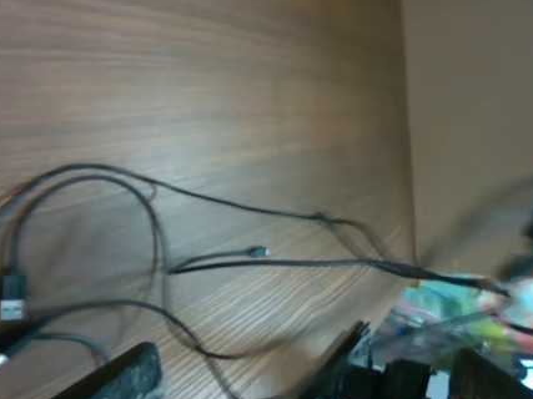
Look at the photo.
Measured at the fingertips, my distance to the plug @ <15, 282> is 26.0 cm.
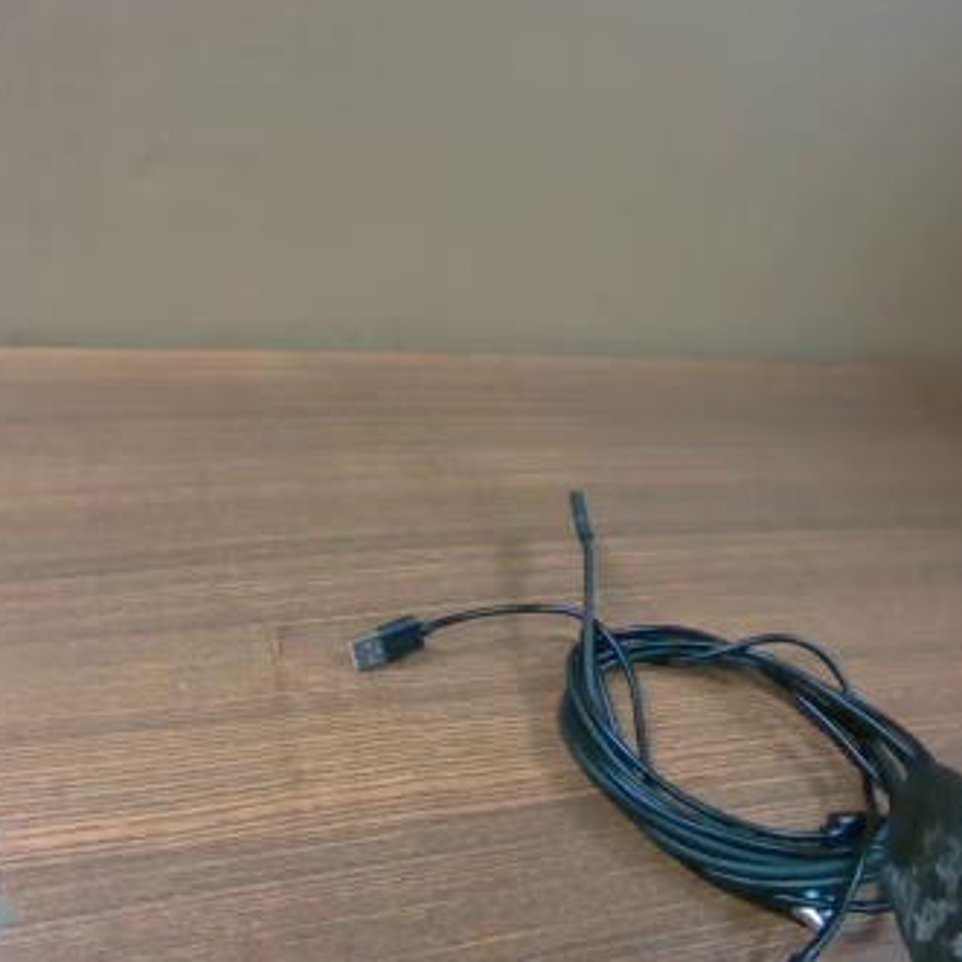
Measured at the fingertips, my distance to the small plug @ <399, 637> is 28.0 cm.
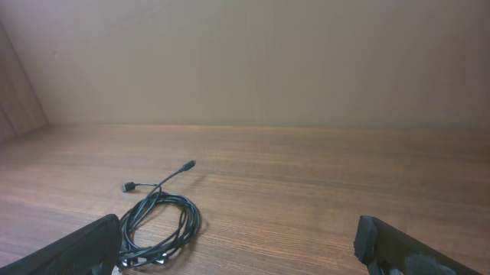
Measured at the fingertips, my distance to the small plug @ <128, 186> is 42.3 cm.
